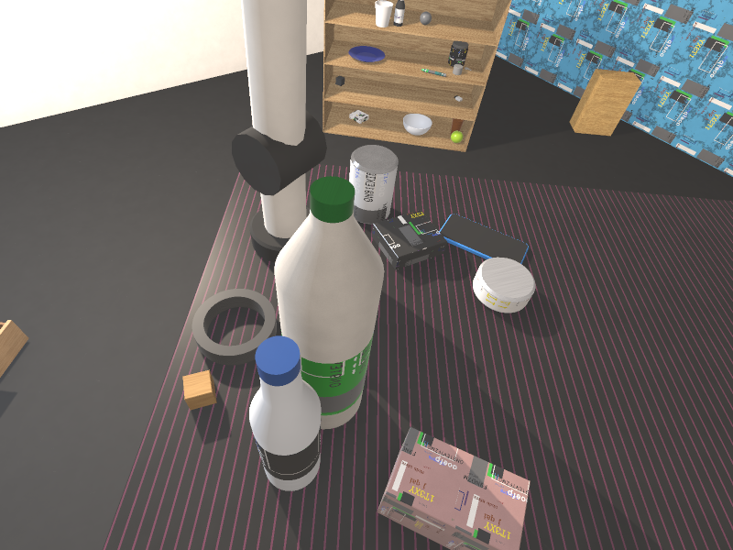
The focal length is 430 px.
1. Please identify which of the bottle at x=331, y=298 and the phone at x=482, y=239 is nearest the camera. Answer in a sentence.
Comparing the bottle at x=331, y=298 and the phone at x=482, y=239, the smaller distance from the camera belongs to the bottle.
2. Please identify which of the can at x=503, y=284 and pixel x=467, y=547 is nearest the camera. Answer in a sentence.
Comparing the can at x=503, y=284 and pixel x=467, y=547, the smaller distance from the camera belongs to pixel x=467, y=547.
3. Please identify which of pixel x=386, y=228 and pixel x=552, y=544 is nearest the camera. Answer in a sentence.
Comparing pixel x=386, y=228 and pixel x=552, y=544, the smaller distance from the camera belongs to pixel x=552, y=544.
